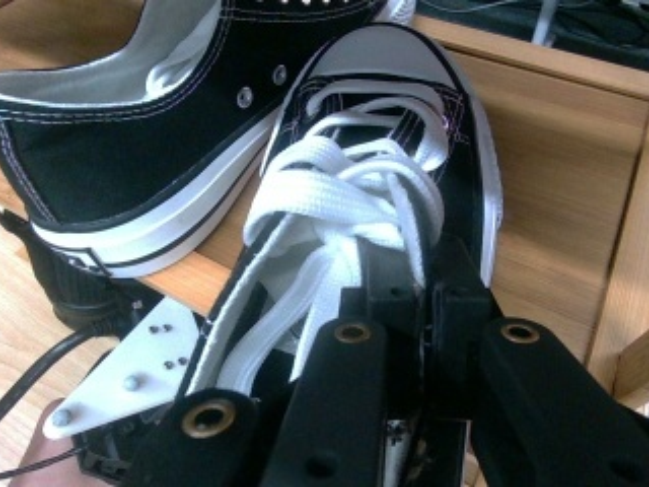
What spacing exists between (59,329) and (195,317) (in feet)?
0.724

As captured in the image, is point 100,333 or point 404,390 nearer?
point 404,390

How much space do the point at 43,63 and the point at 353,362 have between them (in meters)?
0.319

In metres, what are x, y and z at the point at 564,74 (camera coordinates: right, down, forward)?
(0.135, -0.096, 0.235)

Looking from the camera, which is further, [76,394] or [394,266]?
[76,394]

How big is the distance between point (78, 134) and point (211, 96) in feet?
0.158

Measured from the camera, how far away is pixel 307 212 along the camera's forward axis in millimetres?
95

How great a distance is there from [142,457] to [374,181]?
73 mm

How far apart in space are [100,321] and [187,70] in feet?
0.840

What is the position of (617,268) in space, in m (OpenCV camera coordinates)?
(0.116, 0.010, 0.164)

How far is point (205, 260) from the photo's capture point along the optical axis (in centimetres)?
18.8

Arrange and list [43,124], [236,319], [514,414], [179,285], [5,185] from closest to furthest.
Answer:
[514,414]
[236,319]
[43,124]
[179,285]
[5,185]

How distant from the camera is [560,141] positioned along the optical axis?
21.0 centimetres

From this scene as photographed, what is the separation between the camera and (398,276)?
86mm

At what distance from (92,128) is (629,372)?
0.612 feet

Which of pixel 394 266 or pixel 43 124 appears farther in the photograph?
pixel 43 124

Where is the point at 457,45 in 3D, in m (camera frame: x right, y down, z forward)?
(0.080, -0.120, 0.259)

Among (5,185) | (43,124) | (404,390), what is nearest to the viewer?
(404,390)

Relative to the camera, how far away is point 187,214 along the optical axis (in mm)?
176

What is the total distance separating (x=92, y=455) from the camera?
0.766 feet

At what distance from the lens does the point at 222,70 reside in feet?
0.551

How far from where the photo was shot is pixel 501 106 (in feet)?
0.748

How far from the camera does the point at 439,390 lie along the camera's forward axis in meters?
0.080
